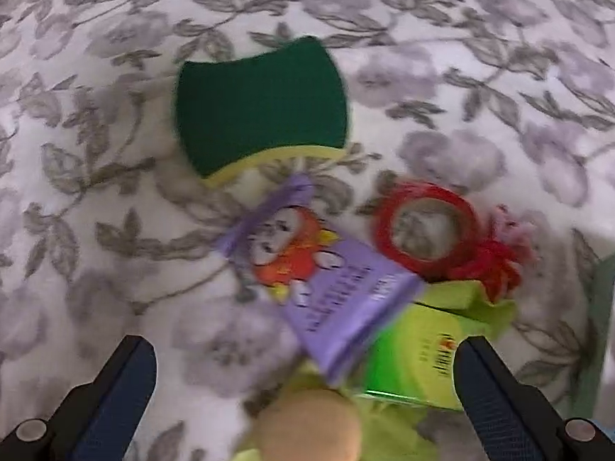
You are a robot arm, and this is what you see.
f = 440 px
How long does the sponge measure from end to end? Answer: 0.099m.
Estimate the distance from the camera to the bare floral blanket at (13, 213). Answer: 0.257m.
